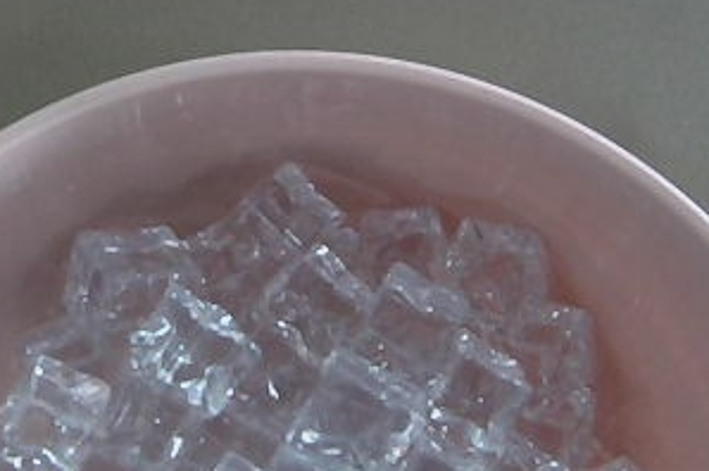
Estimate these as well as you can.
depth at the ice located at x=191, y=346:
0.24 meters.
